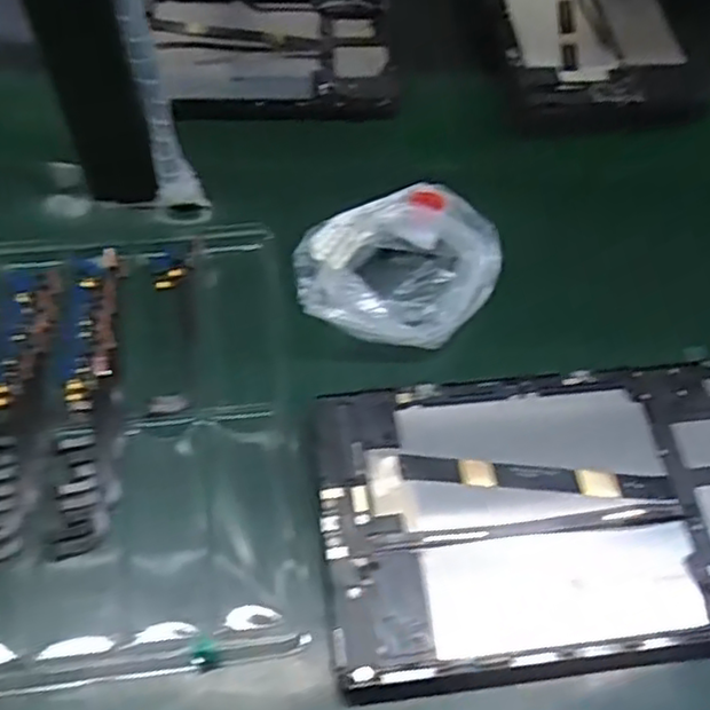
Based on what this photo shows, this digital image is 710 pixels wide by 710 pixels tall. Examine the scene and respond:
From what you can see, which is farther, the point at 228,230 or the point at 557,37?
the point at 557,37

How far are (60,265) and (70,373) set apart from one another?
8.8 cm

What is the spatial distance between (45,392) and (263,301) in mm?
137

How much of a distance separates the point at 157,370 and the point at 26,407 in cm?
7.4

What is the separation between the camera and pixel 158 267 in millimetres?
496

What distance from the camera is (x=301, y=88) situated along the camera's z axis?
0.588 metres

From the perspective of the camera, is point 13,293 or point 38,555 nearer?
point 38,555

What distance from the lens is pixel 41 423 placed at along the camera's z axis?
429 mm

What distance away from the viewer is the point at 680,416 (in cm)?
41.4

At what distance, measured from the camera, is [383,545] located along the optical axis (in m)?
0.372

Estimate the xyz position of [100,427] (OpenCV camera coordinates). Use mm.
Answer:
(-142, 41, 429)

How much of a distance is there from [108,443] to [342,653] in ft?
0.576

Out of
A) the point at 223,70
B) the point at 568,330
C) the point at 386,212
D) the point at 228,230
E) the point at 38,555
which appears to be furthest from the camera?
the point at 568,330

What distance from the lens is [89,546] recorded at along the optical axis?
15.52 inches

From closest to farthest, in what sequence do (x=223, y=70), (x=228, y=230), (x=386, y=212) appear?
(x=386, y=212) → (x=228, y=230) → (x=223, y=70)

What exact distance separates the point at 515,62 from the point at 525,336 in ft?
0.995

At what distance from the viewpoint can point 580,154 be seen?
2.372ft

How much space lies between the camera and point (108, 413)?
0.435 meters

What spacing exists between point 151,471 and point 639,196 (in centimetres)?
51.9

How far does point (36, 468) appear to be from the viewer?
41.5 cm

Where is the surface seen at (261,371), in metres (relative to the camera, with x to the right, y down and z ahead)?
(-0.054, 0.010, 0.445)

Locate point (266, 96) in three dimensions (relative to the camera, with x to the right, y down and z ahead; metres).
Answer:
(-0.066, -0.192, 0.576)

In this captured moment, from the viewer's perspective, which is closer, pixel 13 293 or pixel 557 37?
pixel 13 293
